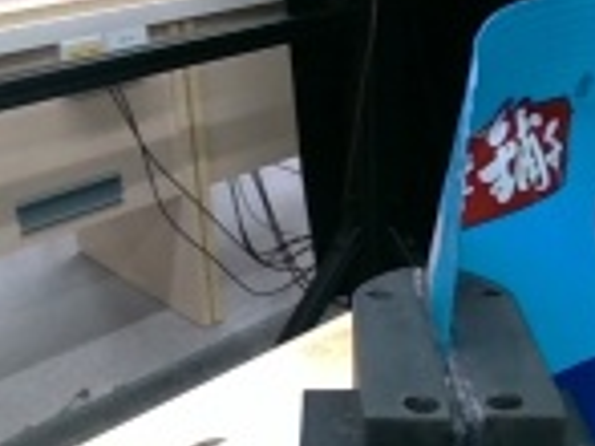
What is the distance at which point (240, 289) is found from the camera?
1991mm

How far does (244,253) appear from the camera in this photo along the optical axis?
2.011 m

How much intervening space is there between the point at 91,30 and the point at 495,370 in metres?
1.532

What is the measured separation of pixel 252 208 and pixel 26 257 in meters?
0.662

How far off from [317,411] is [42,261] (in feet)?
7.547

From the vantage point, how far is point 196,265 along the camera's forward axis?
188.4 cm

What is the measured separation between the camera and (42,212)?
163.1 cm

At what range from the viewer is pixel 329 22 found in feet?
4.920

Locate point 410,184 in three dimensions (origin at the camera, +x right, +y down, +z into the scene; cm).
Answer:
(21.7, -7.1, 167.6)

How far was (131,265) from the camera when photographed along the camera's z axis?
6.918 ft

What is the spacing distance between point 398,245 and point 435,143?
200 mm

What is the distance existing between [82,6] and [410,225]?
710mm

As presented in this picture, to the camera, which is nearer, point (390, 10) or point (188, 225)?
point (390, 10)

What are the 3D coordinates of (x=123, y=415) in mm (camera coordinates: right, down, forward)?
(-330, 367, 1664)

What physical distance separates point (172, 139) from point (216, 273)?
1.027 ft

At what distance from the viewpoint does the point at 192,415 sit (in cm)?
66.6

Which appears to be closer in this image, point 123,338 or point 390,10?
point 390,10

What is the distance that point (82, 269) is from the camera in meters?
2.236

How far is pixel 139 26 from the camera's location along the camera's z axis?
5.238 feet

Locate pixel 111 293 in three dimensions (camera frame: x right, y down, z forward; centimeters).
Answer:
(-44.1, 17.2, 210.6)
